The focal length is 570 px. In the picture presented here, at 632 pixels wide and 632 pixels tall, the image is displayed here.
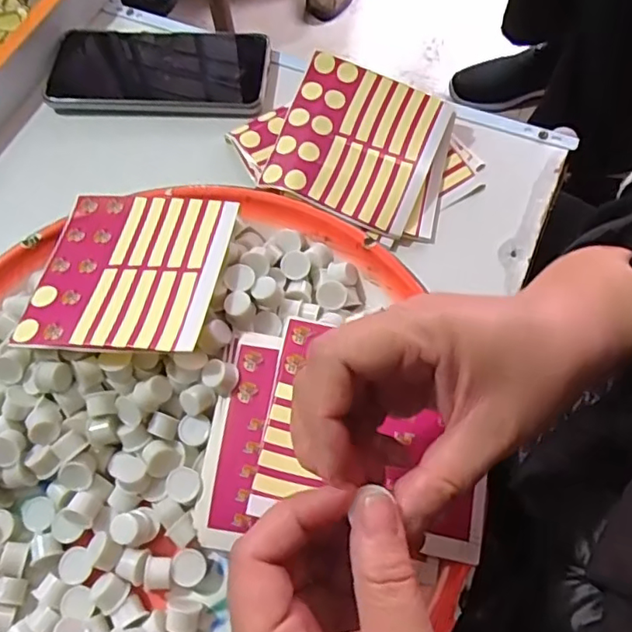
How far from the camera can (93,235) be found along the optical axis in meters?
0.335

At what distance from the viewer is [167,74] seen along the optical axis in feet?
1.417

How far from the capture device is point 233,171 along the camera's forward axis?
431 mm

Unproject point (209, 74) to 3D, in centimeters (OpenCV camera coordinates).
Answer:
(-8.0, -18.1, 42.7)

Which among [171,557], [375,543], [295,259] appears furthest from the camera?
[295,259]

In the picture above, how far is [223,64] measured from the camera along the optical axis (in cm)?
42.9

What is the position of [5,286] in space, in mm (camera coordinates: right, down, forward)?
(-185, -18, 340)

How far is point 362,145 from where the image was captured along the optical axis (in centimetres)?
37.9

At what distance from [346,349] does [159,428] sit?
0.494 ft

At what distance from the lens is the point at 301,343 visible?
307mm

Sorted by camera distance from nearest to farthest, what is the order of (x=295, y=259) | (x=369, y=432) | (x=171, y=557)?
(x=369, y=432) < (x=171, y=557) < (x=295, y=259)

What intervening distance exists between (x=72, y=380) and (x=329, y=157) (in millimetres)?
209

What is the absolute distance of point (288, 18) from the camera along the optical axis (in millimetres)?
1145

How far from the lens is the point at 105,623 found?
27.7cm

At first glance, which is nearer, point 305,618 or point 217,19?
point 305,618

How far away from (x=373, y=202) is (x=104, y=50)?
0.253 meters

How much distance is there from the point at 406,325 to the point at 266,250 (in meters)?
0.160

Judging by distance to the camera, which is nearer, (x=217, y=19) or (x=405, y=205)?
(x=405, y=205)

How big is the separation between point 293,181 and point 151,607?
0.256m

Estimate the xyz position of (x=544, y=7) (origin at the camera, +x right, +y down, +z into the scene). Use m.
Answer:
(0.307, -0.415, 0.766)

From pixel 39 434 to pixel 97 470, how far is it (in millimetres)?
36

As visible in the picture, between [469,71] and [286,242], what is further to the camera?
[469,71]

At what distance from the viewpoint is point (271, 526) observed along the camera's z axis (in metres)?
0.190
